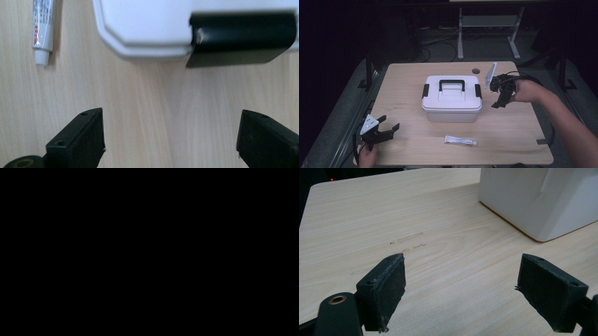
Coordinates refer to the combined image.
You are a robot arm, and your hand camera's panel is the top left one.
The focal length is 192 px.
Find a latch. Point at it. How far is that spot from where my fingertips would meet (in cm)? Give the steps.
Where the fingertips would meet: at (166, 116), depth: about 11.2 cm
Latch: at (243, 37), depth: about 11.6 cm
Ahead = object depth - fingertip depth = 11.6 - 11.2 = 0.4 cm
Right of the fingertips: about 4.7 cm
Down from the fingertips: about -4.8 cm
Total distance = sqrt(ahead^2 + right^2 + down^2) = sqrt(0.4^2 + 4.7^2 + (-4.8)^2) = 6.7 cm
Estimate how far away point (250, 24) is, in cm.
11.5
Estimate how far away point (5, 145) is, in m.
0.244
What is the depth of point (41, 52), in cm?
22.5
